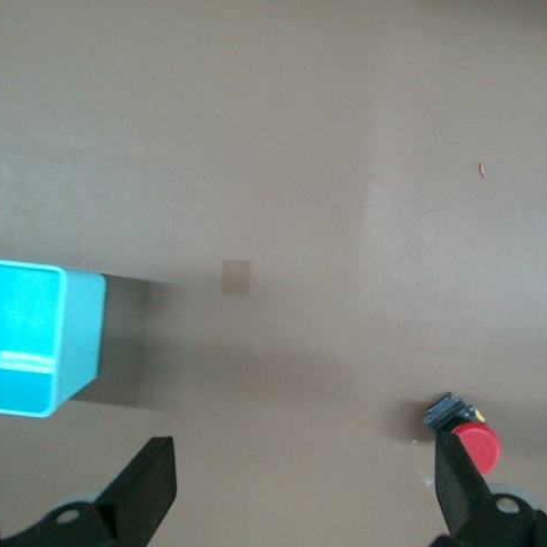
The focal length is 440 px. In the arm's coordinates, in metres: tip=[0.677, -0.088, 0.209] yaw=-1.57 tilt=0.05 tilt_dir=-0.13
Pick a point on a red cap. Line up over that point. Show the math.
Red cap: pixel (480, 439)
Going straight down, the gripper lands at: (322, 339)
Error right in the image ~ 0.113 m
Error up in the image ~ -0.060 m
Image right, in the arm's axes = (cos(yaw), sin(yaw)) = (cos(-1.57), sin(-1.57)) = (0.001, -1.000)
Image up, in the arm's axes = (-sin(yaw), cos(yaw)) = (1.000, 0.001)
Move = error right * image right + error up * image up = 0.113 * (0.001, -1.000) + (-0.060) * (1.000, 0.001) = (-0.060, -0.113) m
Target = tip + move = (0.677, -0.088) + (-0.060, -0.113) = (0.617, -0.201) m
Length of the move = sqrt((-0.060)**2 + (-0.113)**2) = 0.128 m
Lined up to begin with (within 0.02 m)? 0.128 >= 0.02, so no
